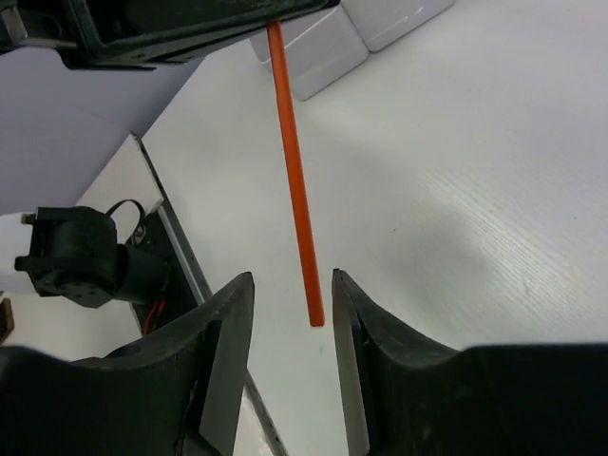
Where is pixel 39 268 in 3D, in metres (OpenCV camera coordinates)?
(-0.227, 0.032, 0.317)

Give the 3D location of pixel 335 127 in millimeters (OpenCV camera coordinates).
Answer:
(30, -104, 381)

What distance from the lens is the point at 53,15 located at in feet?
0.40

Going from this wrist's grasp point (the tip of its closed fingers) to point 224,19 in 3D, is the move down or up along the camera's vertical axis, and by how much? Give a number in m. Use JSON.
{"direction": "up", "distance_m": 0.091}

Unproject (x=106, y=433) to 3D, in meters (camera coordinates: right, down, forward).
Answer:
(-0.024, 0.025, 0.045)

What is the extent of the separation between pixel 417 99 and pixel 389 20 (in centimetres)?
8.2

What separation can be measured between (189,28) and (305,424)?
11.55 inches

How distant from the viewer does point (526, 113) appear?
0.929 ft

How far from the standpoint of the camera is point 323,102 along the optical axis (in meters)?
0.40

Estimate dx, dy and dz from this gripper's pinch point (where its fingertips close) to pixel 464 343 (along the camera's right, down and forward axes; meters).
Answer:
(0.116, 0.059, 0.111)

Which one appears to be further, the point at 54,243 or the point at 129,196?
the point at 129,196

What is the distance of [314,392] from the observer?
310mm

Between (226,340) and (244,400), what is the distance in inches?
11.09

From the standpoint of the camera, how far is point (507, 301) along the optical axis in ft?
0.83

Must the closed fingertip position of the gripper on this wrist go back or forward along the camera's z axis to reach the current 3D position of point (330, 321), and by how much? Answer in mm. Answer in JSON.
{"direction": "forward", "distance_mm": 172}

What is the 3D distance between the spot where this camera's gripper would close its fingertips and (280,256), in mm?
223

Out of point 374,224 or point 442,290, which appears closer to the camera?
point 442,290

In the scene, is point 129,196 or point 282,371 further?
point 129,196

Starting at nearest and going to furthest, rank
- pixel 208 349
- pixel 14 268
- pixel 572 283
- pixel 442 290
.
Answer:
pixel 208 349 < pixel 572 283 < pixel 442 290 < pixel 14 268

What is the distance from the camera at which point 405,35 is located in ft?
1.21

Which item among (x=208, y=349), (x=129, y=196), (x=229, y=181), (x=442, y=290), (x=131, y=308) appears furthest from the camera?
(x=129, y=196)

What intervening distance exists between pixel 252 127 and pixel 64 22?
0.33m

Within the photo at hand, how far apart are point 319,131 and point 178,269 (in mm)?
225

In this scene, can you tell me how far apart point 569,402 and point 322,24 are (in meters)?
0.36

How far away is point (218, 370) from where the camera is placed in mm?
85

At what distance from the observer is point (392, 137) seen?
0.34 metres

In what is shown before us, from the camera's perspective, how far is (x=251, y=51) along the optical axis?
499 millimetres
